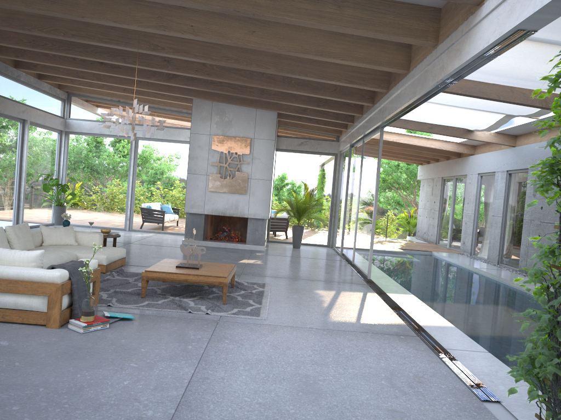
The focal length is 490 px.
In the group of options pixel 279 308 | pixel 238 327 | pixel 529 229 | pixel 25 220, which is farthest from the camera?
pixel 25 220

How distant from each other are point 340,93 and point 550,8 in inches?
223

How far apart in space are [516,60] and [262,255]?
6.40 metres

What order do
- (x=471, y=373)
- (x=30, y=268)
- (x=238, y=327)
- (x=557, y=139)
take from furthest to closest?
(x=238, y=327)
(x=30, y=268)
(x=471, y=373)
(x=557, y=139)

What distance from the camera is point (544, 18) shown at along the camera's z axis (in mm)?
3275

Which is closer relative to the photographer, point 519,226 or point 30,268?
point 30,268

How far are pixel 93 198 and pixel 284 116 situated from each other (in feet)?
19.8

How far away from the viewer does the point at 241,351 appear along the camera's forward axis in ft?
14.0

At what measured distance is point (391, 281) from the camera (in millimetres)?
8692

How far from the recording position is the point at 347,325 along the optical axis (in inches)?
215

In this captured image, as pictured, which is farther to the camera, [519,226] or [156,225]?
[156,225]

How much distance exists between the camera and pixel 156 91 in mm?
11030

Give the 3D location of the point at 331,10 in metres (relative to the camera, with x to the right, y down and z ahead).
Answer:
(0.54, -2.12, 5.15)

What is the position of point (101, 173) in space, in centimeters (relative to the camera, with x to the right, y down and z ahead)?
(-509, -104, 1382)

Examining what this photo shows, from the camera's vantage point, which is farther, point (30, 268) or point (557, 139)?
point (30, 268)

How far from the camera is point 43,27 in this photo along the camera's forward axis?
7470 mm

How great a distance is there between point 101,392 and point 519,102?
7864 millimetres

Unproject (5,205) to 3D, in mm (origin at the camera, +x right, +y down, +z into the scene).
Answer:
(-6378, -95, 11256)

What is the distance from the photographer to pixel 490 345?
531cm

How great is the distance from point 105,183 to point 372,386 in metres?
11.8

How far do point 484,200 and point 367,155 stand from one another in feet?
19.6

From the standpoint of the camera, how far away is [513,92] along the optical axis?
824 cm

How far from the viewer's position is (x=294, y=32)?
6.32 m
